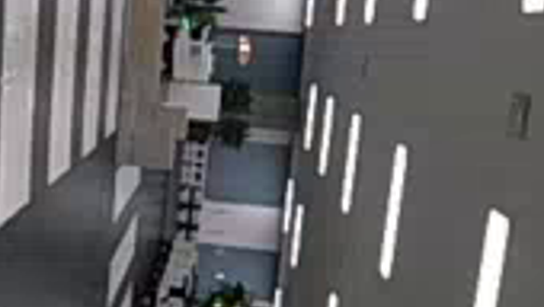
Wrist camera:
Query: What's the camera's distance to point (20,286) in meters? Leave out the unit.
Result: 3.70
Query: distance from point (20,286) to point (276,244) in meters? Leave out the unit.
Result: 8.32
Query: What's the distance to point (27,126) from the camera position in meters? Leave out the unit.
Result: 3.52
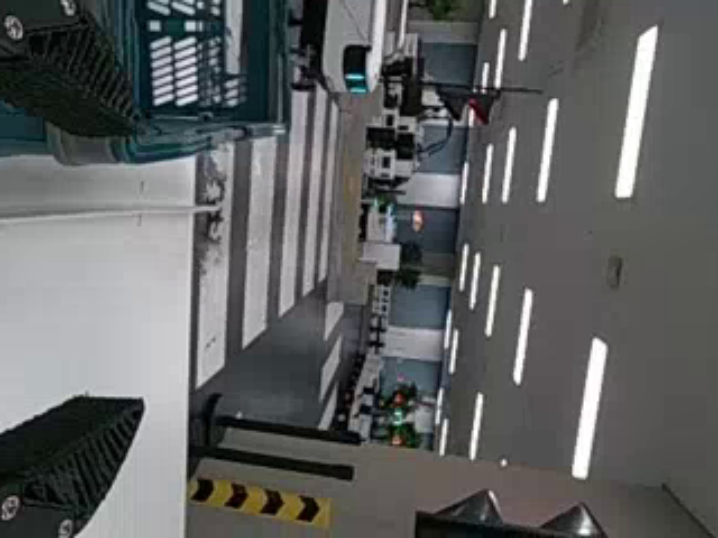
Query: What's the camera's distance to point (212,261) in meters? Leave out the unit.
Result: 2.63
Query: distance from point (523,232) to point (604,328) in meters? Leave out the unit.
Result: 3.29
Query: What's the distance to point (620,162) from the camera position in meters? Leave out the unit.
Result: 4.11
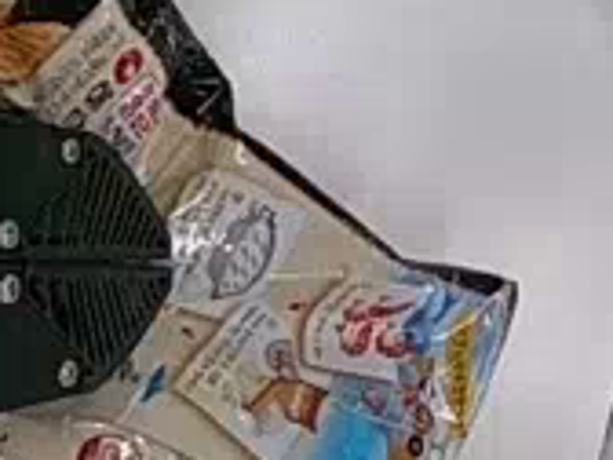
Query: What's the camera's distance to point (341,9) in meters? Leave out the unit.
Result: 0.28
Query: distance from point (454,38) to point (406,38) in meters? Leave out the unit.
Result: 0.03
Query: What's the distance to point (454,261) from the camera position in meters? Leave out the unit.
Result: 0.34
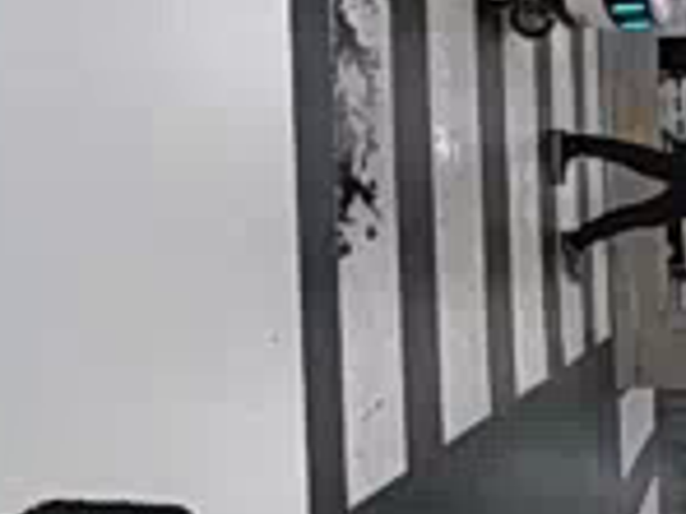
Query: What's the camera's distance to point (6,53) in meters? Leave out the unit.
Result: 0.43
Query: distance from point (336,405) to point (637,270) in meters? Leave out the unit.
Result: 4.89
Query: What's the distance to point (238,493) from the camera position in meters? Leave out the unit.
Result: 0.57
